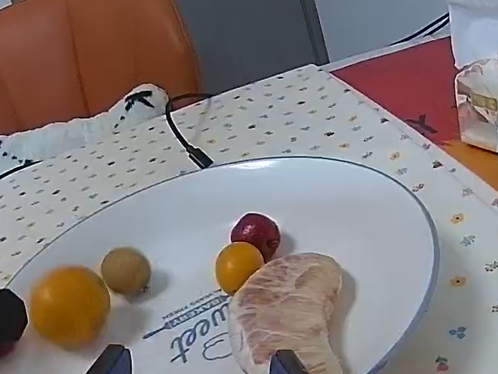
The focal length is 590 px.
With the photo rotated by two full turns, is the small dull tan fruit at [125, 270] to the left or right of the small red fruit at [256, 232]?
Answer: left
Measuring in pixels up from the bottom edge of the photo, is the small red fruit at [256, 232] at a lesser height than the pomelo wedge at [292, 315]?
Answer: no
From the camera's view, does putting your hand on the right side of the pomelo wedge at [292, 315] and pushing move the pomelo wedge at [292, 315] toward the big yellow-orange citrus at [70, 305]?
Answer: yes
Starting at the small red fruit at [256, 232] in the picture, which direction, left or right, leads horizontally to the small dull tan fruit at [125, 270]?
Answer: left
